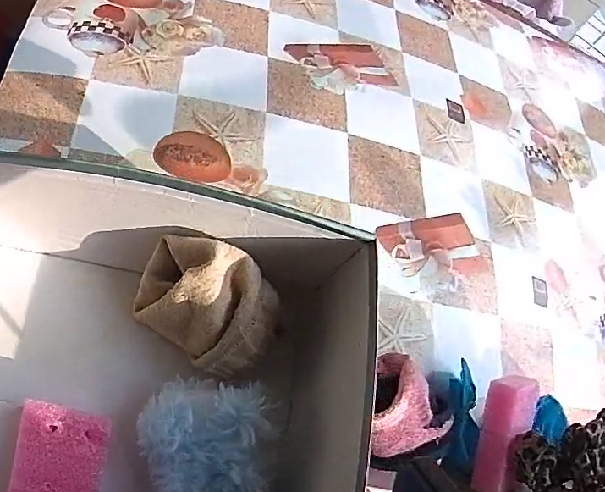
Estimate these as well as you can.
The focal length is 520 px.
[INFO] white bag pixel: Not in view
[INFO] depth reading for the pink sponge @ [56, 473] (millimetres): 213
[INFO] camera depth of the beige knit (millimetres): 243
